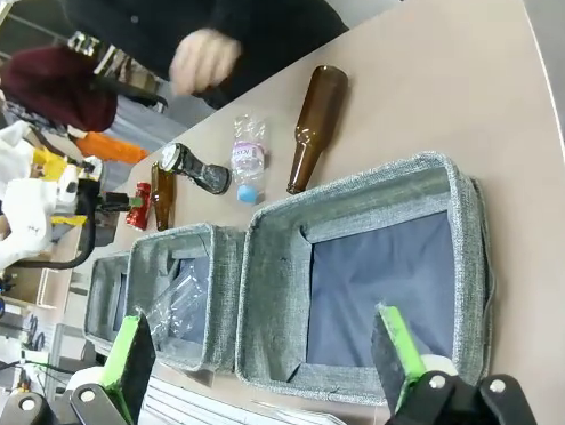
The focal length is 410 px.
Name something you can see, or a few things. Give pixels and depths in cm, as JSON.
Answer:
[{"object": "Can basket", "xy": [376, 185], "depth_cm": 41.8}]

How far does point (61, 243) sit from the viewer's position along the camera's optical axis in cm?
248.9

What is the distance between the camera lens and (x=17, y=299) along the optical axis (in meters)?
2.24

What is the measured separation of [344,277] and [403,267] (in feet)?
0.28

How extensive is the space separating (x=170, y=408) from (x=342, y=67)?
0.90m

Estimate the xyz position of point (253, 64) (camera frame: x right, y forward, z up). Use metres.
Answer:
(-0.055, 0.806, 0.301)

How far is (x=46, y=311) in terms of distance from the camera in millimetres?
2307

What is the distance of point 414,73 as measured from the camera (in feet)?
1.68

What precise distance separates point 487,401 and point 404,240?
0.37m

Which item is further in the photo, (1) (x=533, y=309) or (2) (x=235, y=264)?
(2) (x=235, y=264)

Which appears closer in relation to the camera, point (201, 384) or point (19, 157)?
point (201, 384)

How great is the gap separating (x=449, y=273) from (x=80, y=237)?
2310mm

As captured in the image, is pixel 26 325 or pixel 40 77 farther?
pixel 26 325

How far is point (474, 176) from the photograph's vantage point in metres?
0.41

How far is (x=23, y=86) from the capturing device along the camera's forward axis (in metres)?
1.74

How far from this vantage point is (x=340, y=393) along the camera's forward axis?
0.36 metres

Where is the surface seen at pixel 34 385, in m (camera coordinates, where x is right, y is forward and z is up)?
(-1.417, 1.949, -1.010)

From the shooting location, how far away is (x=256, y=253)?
21.05 inches
